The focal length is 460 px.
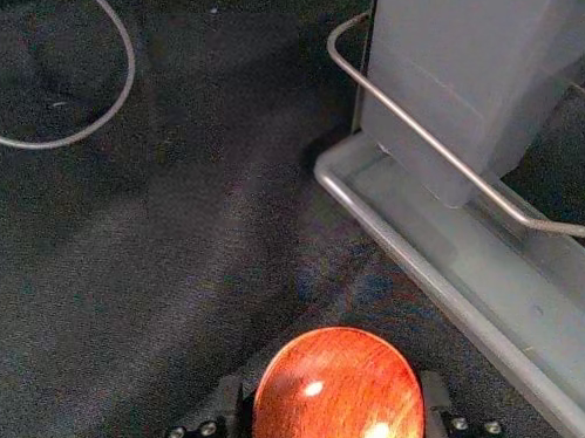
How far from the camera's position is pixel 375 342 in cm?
15.6

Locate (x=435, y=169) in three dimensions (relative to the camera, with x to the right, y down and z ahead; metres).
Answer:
(0.055, -0.019, 0.176)

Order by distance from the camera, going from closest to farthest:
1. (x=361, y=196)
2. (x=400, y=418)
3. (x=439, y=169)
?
(x=400, y=418) → (x=439, y=169) → (x=361, y=196)

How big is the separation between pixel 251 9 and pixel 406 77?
0.19m

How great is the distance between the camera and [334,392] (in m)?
0.15

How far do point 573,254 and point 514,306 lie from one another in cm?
3.7

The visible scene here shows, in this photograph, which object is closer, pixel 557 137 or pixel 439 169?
pixel 439 169

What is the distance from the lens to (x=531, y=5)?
112mm

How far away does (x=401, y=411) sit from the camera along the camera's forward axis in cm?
15.0

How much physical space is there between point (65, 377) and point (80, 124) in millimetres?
141

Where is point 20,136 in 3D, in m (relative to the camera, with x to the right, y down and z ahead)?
(-0.153, -0.046, 0.260)

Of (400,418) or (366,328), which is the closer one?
(400,418)

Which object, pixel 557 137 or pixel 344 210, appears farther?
pixel 557 137

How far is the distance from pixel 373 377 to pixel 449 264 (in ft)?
0.26

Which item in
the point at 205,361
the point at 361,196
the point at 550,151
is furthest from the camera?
the point at 550,151

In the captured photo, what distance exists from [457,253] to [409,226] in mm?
25

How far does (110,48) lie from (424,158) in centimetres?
21.7

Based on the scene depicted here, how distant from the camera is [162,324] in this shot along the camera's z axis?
0.21 metres

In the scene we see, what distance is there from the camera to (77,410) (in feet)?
0.62

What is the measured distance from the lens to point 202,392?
19.3 centimetres

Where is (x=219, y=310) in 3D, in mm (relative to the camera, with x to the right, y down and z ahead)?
(-33, 42, 210)

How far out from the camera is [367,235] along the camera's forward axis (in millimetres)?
226

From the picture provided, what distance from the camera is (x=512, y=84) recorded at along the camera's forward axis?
0.13 metres
